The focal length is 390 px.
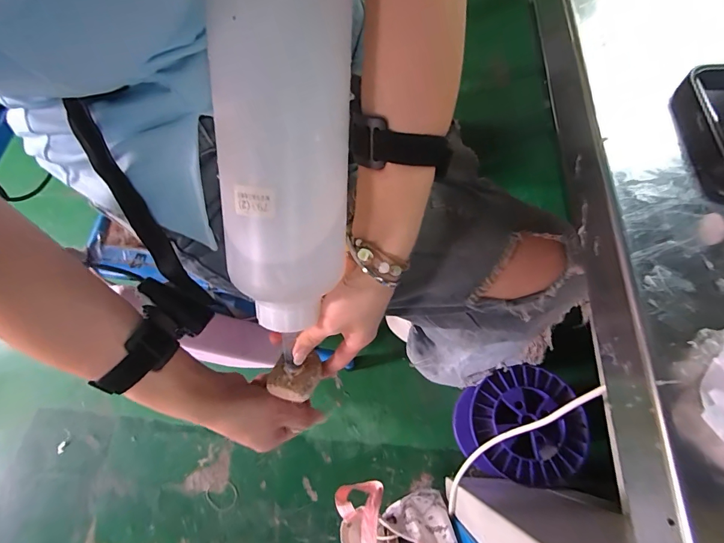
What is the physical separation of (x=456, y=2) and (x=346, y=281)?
0.20 metres

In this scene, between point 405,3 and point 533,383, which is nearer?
point 405,3

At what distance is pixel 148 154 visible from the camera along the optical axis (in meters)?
0.30

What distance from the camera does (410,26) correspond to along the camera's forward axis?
237 millimetres

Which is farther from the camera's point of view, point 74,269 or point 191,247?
point 191,247

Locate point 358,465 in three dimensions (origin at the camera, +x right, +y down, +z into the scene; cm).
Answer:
(-0.6, 40.5, 80.9)

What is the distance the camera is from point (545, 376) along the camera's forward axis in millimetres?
690

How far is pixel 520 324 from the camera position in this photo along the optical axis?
423mm

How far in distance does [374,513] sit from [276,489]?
0.28 m

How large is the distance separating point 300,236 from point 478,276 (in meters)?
0.17

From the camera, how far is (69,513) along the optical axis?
2.607 feet

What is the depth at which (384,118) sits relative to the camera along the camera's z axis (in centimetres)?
26.6

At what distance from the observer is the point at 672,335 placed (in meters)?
0.17

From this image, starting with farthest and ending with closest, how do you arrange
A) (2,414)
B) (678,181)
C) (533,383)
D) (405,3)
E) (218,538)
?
(2,414)
(218,538)
(533,383)
(405,3)
(678,181)

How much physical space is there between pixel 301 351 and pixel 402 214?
0.15 m

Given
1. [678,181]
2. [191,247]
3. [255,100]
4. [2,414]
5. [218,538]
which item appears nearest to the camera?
[678,181]

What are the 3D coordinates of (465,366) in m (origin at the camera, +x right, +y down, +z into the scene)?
(0.185, 0.169, 0.691)

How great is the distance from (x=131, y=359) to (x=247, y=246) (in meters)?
0.14

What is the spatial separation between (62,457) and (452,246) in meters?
0.98

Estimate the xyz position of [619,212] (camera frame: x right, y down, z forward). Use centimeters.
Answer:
(13.1, -3.0, 19.8)

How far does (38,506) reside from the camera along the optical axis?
79.6 cm

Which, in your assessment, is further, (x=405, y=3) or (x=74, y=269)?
(x=74, y=269)

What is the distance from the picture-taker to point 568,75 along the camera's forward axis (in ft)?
0.81
